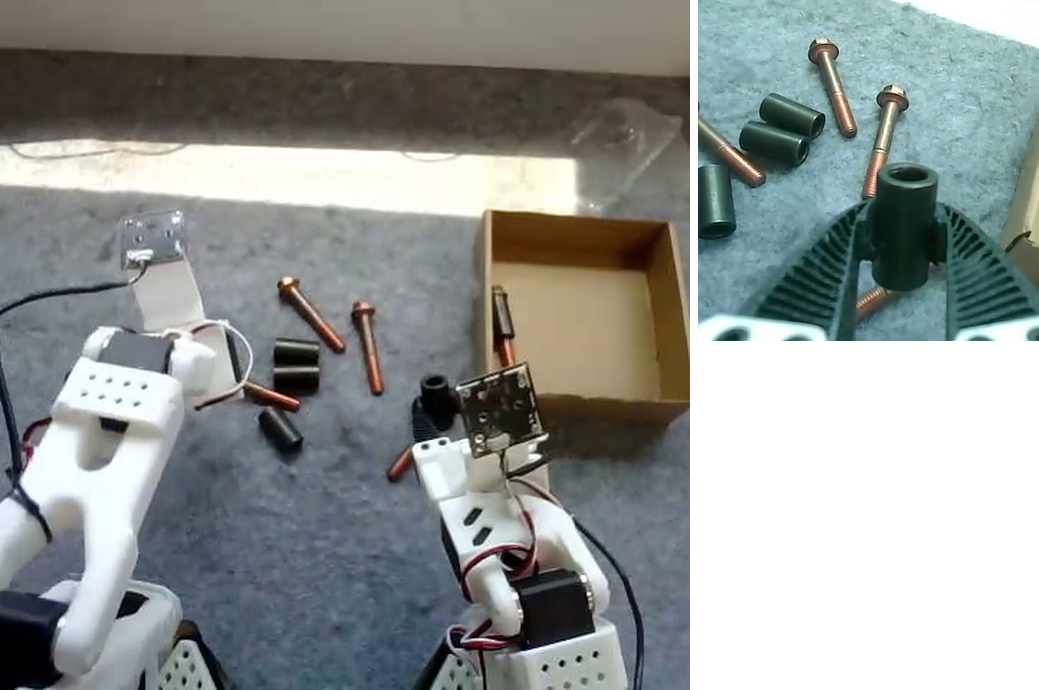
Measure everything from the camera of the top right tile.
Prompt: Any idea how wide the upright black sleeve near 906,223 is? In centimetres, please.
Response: Roughly 2.2cm.

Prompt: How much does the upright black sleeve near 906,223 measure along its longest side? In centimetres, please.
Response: My estimate is 4.0cm.

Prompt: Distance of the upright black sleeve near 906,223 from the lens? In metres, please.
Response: 0.114m.

